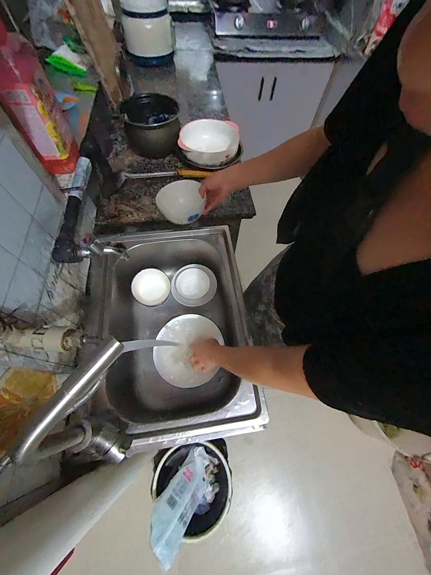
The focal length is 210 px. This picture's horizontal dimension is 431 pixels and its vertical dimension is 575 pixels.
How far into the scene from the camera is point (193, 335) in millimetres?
606

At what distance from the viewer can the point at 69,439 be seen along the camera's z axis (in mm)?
314

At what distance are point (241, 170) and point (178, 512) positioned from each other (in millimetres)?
985

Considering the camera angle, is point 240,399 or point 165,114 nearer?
point 240,399

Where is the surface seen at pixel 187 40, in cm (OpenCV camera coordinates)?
(-18.3, -161.5, 138.1)

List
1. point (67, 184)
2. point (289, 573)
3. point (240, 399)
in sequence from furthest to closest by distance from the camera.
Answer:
1. point (289, 573)
2. point (67, 184)
3. point (240, 399)

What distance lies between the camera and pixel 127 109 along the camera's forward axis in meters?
0.70

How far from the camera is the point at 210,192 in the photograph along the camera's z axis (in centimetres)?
54.6

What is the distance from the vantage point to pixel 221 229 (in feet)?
2.10

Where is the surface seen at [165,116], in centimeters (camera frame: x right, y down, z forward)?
(-18.4, -62.6, 77.4)

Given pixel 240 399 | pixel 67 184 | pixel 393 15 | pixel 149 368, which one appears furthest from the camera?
pixel 393 15

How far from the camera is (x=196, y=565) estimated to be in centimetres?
82.0

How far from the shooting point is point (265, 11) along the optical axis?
133.0 centimetres

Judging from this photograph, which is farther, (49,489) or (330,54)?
(330,54)

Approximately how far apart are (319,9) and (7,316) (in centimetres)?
227.2

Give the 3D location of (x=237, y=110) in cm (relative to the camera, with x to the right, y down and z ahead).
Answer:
(15.9, -125.3, 149.8)

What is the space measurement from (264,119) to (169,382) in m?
1.92

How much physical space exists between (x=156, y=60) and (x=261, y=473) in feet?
6.72

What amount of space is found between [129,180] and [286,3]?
175.5 centimetres

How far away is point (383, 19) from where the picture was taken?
110.5 cm

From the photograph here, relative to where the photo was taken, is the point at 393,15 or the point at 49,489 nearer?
the point at 49,489

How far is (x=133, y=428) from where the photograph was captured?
422 mm

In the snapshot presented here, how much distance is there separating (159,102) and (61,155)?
0.44 meters
